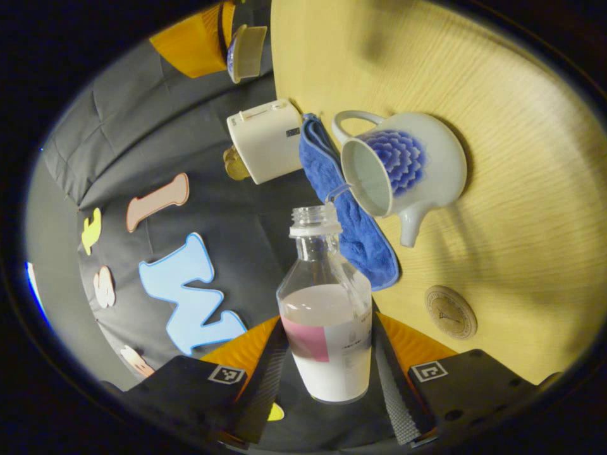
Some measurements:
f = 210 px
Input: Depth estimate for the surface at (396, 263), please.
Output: It's about 28.3 centimetres away.
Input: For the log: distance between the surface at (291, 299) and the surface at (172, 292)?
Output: Looks like 61.5 centimetres.
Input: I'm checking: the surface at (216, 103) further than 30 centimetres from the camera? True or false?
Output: true
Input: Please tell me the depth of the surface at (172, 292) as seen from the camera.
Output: I'd say 51.7 centimetres.
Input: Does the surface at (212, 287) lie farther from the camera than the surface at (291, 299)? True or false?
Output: true
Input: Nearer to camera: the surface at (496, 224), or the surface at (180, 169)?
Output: Looks like the surface at (496, 224).
